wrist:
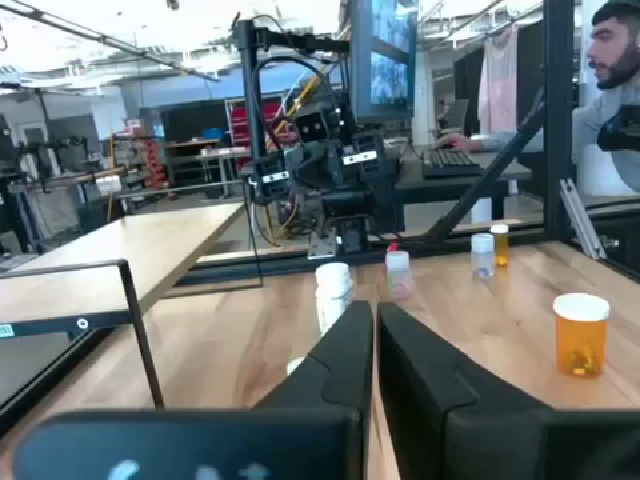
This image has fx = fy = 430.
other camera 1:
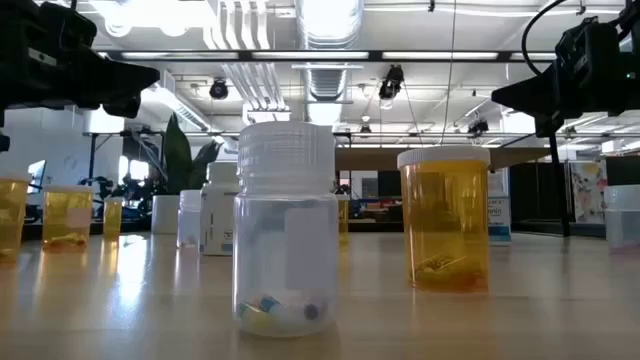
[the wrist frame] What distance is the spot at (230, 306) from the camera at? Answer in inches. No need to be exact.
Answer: 19 inches
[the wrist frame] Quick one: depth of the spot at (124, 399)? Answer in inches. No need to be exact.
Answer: 14 inches
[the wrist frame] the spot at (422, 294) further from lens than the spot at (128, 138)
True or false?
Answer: False
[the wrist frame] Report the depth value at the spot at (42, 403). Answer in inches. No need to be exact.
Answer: 15 inches
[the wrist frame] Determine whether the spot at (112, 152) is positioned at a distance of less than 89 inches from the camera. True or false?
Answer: False
